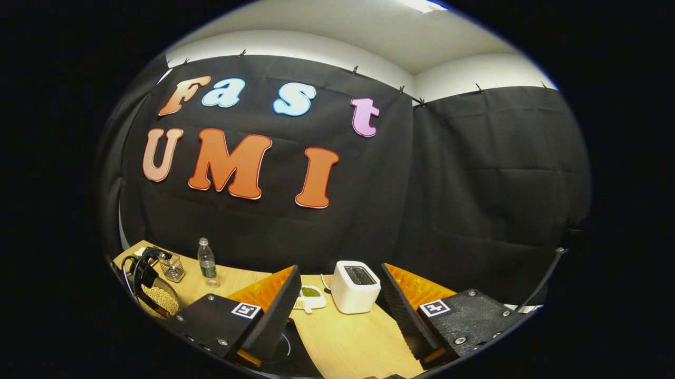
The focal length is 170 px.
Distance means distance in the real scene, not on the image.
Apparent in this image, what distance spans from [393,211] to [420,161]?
0.347m

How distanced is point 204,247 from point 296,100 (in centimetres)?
71.3

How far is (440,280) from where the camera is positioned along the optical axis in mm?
593

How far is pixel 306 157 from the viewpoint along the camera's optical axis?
2.113 feet

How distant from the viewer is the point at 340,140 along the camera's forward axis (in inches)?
27.15

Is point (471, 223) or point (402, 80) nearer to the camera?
point (471, 223)

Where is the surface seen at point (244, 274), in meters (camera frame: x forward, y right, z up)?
(0.563, -0.399, -0.392)

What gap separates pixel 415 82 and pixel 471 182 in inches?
59.14

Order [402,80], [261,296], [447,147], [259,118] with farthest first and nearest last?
[402,80], [447,147], [259,118], [261,296]

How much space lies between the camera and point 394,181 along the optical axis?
0.813 metres

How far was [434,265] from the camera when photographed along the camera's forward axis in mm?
643

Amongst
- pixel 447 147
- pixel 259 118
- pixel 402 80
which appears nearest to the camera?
pixel 259 118

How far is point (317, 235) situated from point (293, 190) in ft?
0.786

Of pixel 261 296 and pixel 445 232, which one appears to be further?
pixel 445 232

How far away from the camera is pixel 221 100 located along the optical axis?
480 millimetres

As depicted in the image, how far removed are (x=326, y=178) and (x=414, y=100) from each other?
87.8 cm

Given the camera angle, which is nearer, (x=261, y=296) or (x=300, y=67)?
(x=261, y=296)

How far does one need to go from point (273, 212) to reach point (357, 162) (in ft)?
1.407

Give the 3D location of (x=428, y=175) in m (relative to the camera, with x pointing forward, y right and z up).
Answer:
(0.783, 0.465, 0.109)

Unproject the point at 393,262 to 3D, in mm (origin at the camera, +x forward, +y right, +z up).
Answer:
(829, 305, -436)

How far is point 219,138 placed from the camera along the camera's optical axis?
50.8cm

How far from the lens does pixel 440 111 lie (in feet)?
2.454

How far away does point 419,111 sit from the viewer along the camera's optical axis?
0.865 meters
